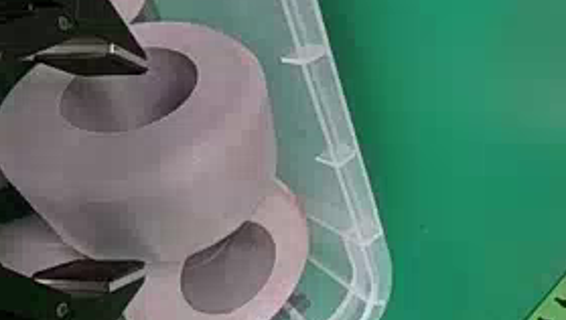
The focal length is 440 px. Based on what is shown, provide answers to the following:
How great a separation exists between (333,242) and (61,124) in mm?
136

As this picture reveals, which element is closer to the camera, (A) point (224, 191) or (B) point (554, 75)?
(A) point (224, 191)

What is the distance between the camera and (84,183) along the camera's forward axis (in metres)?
0.15

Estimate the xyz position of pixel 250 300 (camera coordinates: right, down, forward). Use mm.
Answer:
(-16, 72, 225)

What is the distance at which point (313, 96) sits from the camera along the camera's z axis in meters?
0.18

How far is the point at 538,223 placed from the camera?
0.59 metres

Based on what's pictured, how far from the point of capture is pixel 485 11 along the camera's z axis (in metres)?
0.42

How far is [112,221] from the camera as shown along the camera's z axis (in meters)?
0.15

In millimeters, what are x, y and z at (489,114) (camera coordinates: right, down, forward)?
(231, -51, 467)

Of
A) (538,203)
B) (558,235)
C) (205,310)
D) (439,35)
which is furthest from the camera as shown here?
(558,235)

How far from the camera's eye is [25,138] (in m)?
0.16

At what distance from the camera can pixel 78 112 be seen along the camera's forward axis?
17.6 cm

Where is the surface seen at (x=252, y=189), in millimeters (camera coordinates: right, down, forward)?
(-12, 12, 177)

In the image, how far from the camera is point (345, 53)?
34.7 cm

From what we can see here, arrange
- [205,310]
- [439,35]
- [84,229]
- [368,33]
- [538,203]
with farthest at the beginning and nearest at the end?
1. [538,203]
2. [439,35]
3. [368,33]
4. [205,310]
5. [84,229]

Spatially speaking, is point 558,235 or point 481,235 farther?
point 558,235

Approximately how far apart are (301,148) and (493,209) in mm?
408

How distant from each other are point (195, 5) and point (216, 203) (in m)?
0.10

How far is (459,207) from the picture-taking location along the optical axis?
0.48 meters

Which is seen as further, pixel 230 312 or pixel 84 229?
pixel 230 312

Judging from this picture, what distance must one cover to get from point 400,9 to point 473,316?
42.3cm

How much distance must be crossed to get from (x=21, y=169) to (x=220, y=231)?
70 mm

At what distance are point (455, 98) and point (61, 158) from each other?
0.38 meters
